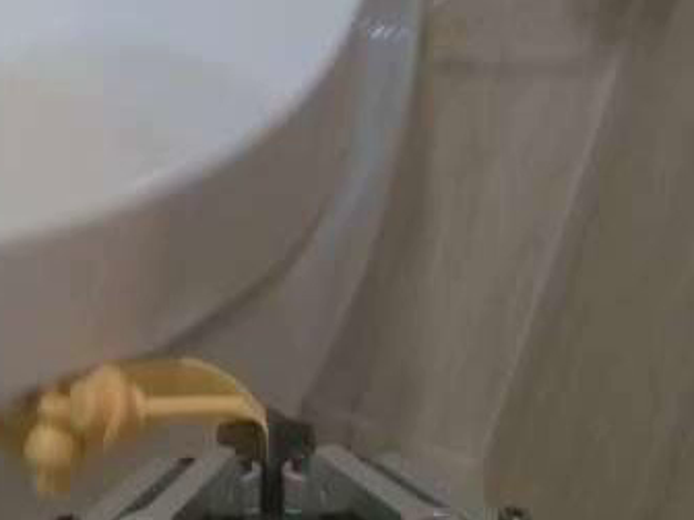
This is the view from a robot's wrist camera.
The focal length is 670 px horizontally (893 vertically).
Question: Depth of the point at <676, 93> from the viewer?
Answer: Approximately 0.638 m.

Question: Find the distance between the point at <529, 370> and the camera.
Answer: 0.805 m, roughly.

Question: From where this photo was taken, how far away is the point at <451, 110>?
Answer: It's roughly 0.756 m from the lens.

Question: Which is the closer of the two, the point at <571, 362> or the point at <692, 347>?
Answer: Should be the point at <692, 347>.

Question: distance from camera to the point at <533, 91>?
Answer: Estimated at 0.742 m.

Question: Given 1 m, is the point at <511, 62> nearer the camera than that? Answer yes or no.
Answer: Yes.

